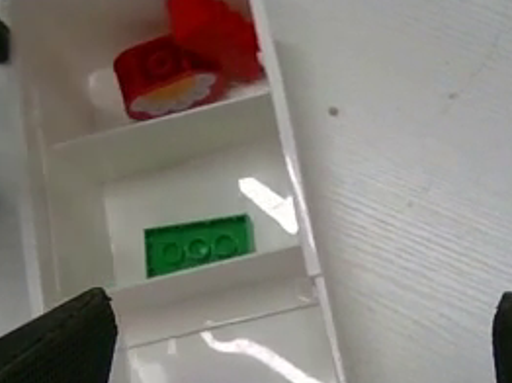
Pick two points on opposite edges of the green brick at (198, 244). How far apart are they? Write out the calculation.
Physical size ≈ 6.6 cm
Opposite edges: (145, 253), (254, 236)
Apparent size = sqrt((254 - 145)^2 + (253 - 236)^2) = 110 px
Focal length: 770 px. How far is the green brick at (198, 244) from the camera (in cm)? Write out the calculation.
Depth = focal length * physical size / apparent size = 770 * 6.6 / 110 = 46.2 cm
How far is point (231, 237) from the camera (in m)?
0.450
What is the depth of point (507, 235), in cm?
44.9
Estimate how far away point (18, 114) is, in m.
0.401
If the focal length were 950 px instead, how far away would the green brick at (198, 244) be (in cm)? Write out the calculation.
Depth = focal length * physical size / apparent size = 950 * 6.6 / 110 = 57.0 cm
